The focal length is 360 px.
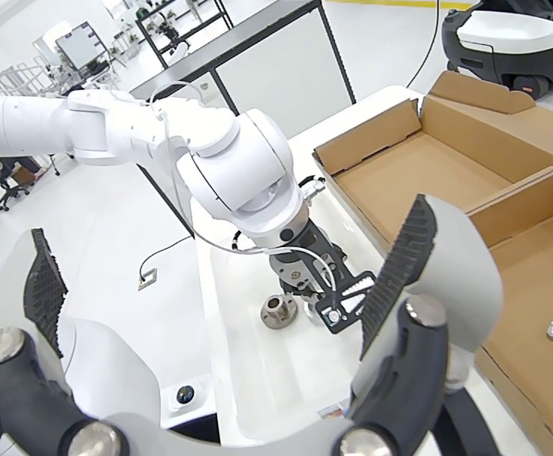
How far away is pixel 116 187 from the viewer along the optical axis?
361.0 cm

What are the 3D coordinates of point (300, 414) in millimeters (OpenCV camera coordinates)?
(23, 214, 423)

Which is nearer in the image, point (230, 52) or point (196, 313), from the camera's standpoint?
point (230, 52)

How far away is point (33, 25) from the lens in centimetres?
529.1

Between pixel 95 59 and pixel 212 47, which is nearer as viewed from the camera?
pixel 212 47

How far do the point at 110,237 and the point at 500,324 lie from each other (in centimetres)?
291.8

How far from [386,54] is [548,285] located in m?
2.842

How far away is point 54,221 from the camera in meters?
3.729

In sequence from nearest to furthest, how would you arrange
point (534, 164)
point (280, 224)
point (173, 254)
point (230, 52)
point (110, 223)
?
point (280, 224) → point (534, 164) → point (230, 52) → point (173, 254) → point (110, 223)

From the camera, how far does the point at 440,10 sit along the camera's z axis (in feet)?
9.666

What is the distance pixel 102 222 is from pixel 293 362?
309.7 centimetres

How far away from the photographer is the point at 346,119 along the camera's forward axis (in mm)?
893

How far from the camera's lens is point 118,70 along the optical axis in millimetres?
5307

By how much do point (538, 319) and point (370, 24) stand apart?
3.723 metres

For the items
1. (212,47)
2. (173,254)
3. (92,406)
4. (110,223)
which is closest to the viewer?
(92,406)

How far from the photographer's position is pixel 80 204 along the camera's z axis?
3.739m

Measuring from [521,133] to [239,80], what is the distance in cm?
77.7

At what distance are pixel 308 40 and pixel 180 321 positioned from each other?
135.4 cm

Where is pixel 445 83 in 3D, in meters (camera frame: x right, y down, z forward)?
(0.316, -0.272, 0.696)

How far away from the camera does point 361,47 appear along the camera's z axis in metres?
3.155

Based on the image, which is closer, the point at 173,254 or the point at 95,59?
the point at 173,254

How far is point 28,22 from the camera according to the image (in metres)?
5.253

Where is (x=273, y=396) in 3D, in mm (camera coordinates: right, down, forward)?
(-8, 209, 455)
